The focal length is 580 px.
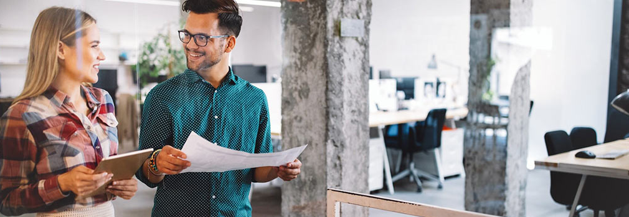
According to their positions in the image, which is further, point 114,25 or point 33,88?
point 114,25

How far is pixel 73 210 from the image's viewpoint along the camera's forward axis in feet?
5.02

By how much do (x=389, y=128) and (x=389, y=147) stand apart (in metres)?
0.24

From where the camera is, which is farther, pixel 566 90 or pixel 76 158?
pixel 566 90

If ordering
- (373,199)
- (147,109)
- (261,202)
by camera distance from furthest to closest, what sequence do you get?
(261,202) → (147,109) → (373,199)

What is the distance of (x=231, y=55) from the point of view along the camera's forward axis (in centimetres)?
214

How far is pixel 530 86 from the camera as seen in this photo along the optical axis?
158 inches

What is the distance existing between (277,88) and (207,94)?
1613 millimetres

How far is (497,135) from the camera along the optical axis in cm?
424

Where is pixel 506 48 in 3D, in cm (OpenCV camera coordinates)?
(137, -43, 414)

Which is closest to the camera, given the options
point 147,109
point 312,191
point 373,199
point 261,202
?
point 373,199

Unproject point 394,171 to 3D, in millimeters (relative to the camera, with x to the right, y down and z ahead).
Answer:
(838, 656, 6038)

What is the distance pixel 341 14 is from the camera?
11.2 ft

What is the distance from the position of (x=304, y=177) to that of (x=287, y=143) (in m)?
0.23

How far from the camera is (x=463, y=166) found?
4.70m

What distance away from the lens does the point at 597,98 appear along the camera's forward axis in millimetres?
3549

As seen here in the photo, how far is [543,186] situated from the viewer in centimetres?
386

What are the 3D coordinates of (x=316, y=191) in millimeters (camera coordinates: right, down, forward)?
(13, 498, 3450)

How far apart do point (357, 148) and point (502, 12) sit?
1.51 meters

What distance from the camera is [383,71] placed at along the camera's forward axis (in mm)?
4727

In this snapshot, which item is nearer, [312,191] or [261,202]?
[312,191]

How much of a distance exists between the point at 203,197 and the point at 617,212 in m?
2.68

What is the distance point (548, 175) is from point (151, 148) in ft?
9.52
